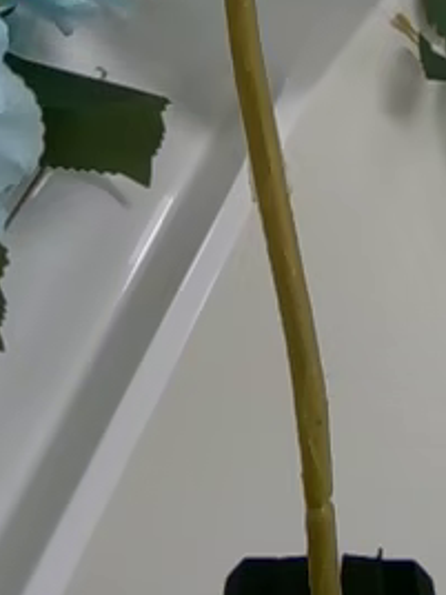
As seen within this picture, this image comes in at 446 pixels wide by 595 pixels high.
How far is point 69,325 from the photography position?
1.061ft

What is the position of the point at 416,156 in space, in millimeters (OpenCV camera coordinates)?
(101, -73, 445)

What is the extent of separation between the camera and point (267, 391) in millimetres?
382

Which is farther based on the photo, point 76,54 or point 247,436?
point 247,436

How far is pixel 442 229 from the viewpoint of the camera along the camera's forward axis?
1.480ft

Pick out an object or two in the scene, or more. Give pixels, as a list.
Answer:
- long green stem (262,172)

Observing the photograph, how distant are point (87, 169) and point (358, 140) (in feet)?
0.519

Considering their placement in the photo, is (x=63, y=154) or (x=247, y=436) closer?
(x=63, y=154)

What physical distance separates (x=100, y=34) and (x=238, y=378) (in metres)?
0.151

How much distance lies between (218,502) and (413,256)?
0.157 metres

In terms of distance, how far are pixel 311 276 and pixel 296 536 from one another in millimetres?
110

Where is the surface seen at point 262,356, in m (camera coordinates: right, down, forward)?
(0.018, 0.024, 0.383)

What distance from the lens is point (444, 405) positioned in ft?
1.450

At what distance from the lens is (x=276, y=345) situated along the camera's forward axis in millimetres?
386

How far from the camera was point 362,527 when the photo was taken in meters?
0.407

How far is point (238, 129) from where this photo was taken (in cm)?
35.5

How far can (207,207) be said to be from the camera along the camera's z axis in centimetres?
33.8
